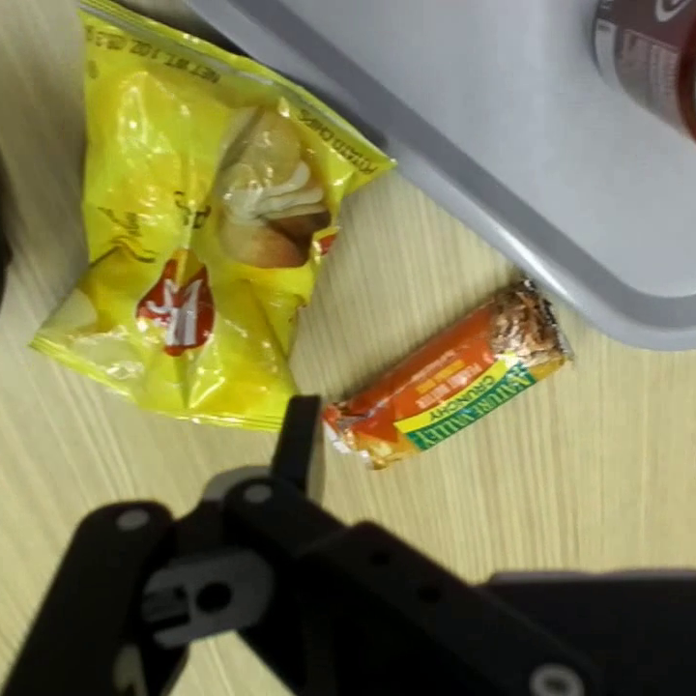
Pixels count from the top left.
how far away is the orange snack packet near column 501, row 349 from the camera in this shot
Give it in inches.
12.5 inches
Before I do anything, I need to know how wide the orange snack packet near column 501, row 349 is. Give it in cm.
4.3 centimetres
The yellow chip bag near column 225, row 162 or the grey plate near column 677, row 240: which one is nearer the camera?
The yellow chip bag
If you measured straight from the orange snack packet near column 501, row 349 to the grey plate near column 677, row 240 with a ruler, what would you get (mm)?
92 millimetres
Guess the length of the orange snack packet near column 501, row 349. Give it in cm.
12.2 centimetres
